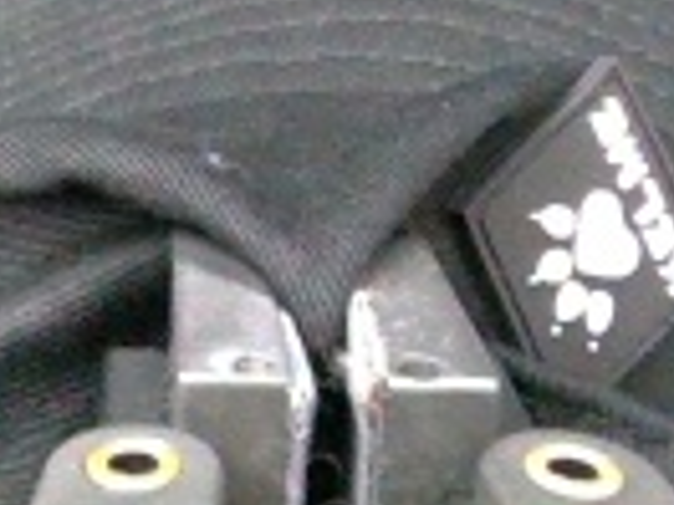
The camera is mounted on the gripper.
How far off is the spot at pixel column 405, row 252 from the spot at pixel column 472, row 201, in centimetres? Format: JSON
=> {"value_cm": 2.0}
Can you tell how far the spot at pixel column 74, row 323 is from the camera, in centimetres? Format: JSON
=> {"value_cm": 9.8}
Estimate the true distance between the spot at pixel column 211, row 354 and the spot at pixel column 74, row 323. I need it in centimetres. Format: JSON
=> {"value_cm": 2.0}
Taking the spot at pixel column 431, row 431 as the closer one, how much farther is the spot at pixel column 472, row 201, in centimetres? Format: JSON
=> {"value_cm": 3.7}
